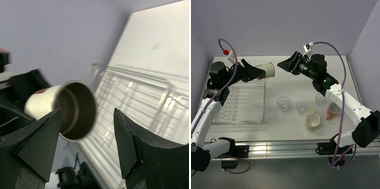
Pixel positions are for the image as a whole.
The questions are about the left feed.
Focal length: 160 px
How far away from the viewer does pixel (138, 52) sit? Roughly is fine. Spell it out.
Sixty-three centimetres
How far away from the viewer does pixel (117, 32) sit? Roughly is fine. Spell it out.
Eighty centimetres
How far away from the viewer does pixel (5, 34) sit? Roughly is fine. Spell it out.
Fifty-eight centimetres
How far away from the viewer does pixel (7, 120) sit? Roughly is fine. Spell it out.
Twenty-four centimetres
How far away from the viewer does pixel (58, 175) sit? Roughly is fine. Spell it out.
Fifty-three centimetres
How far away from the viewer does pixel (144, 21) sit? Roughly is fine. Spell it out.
Sixty-seven centimetres
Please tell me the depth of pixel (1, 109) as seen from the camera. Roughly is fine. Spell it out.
Twenty-three centimetres
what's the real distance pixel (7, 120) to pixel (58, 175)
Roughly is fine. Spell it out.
Thirty-eight centimetres
